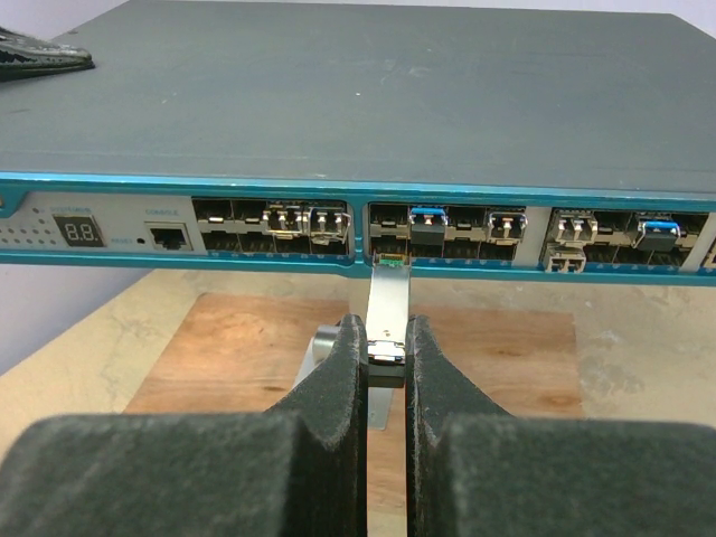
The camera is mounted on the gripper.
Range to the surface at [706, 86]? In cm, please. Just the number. 24.4
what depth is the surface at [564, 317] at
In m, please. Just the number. 0.489
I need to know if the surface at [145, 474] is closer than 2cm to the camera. no
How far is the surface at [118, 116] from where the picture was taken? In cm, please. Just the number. 22.4
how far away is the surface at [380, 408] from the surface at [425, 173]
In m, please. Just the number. 0.312
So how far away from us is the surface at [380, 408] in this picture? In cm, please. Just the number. 44.4
